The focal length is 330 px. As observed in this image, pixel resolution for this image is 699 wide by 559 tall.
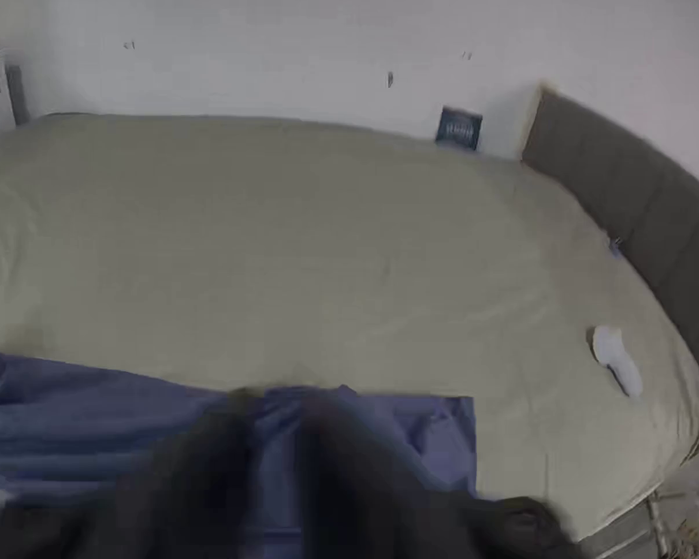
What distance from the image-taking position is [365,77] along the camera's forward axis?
3.281 feet

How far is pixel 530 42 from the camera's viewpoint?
0.92 m

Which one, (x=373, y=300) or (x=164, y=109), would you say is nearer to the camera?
(x=373, y=300)

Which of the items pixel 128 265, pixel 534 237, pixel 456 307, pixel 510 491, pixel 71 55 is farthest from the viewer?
pixel 71 55

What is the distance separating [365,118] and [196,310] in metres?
1.00

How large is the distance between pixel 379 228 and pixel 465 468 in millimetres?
412

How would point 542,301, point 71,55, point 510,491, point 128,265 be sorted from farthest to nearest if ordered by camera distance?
point 71,55 → point 542,301 → point 128,265 → point 510,491

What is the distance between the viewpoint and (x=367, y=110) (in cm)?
108.0

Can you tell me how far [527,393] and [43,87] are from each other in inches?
71.02

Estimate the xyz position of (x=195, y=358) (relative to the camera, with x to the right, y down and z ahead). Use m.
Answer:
(-0.159, 0.088, 0.316)

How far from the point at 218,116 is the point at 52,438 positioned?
3.399 feet

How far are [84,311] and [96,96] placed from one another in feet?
3.78

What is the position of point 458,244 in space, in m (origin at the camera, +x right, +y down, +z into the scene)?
(0.201, -0.060, 0.587)

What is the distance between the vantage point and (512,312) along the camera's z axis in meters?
0.48

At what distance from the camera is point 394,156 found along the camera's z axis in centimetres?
87.6

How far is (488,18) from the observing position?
0.87m

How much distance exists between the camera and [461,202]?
0.72 meters

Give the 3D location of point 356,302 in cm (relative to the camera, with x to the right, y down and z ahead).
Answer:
(0.9, 3.0, 43.2)

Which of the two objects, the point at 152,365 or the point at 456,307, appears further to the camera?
the point at 456,307

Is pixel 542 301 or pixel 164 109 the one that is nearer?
pixel 542 301

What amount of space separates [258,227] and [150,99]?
92.9 cm

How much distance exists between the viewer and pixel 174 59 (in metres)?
0.86

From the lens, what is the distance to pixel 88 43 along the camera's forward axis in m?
0.73
